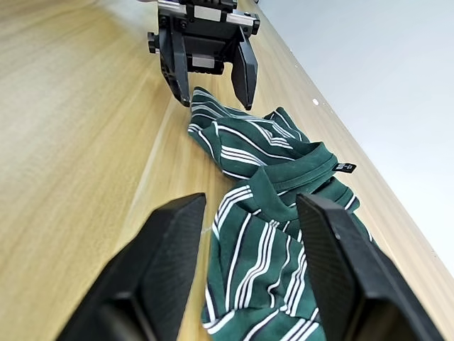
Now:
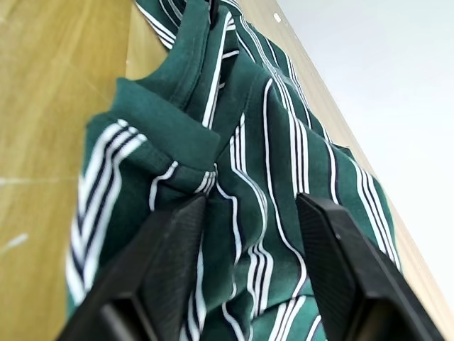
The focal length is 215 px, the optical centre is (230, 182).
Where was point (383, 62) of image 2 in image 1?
[414, 131]
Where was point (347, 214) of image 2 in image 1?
on the gripper
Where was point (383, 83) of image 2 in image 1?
[417, 148]
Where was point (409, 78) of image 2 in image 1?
[441, 143]
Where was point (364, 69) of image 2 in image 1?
[397, 137]
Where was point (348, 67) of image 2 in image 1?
[381, 134]
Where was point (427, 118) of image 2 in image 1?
out of view
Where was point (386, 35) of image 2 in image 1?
[413, 108]
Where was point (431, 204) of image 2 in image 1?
out of view
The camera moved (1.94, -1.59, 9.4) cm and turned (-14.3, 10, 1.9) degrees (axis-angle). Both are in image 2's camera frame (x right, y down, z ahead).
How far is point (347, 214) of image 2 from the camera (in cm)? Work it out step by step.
In image 1: it moves with the camera, so can't triangulate
Estimated depth ≈ 7.1 cm
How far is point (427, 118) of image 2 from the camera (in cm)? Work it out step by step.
In image 1: out of view, so can't triangulate
Estimated depth ≈ 51.7 cm
